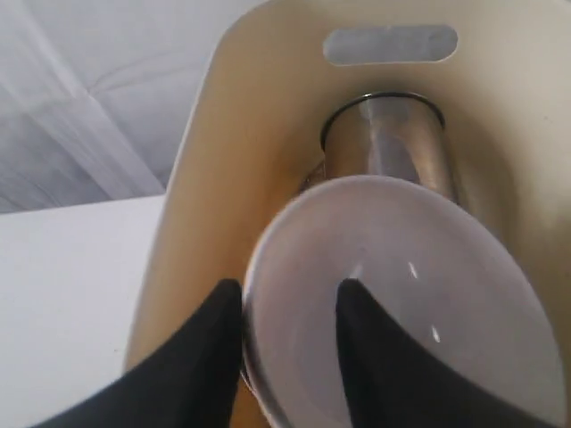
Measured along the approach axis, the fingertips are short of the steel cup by 16 centimetres.
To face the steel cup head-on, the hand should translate 6 centimetres to the right and 1 centimetre up.
